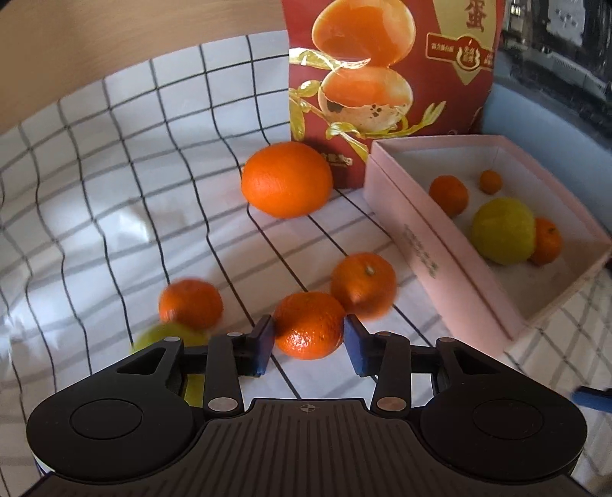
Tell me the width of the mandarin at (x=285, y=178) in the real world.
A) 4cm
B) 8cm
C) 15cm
B
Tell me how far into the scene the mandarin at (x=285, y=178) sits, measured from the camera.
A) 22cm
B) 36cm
A
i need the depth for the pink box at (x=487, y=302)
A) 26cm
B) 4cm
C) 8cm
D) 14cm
D
